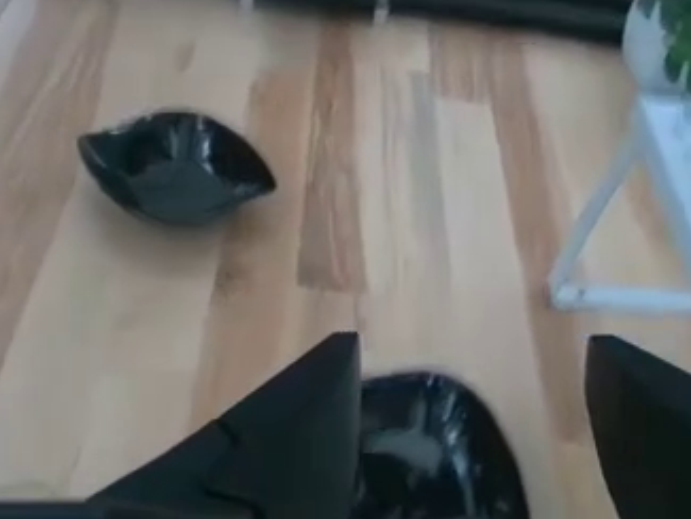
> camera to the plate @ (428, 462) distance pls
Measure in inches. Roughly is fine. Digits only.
12
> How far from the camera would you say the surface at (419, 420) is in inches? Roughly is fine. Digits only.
12
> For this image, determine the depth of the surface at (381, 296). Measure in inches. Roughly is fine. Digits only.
15
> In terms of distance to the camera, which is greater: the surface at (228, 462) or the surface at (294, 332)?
surface at (294, 332)
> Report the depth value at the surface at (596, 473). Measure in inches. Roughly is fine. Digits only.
13
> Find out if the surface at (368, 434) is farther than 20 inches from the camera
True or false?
False.
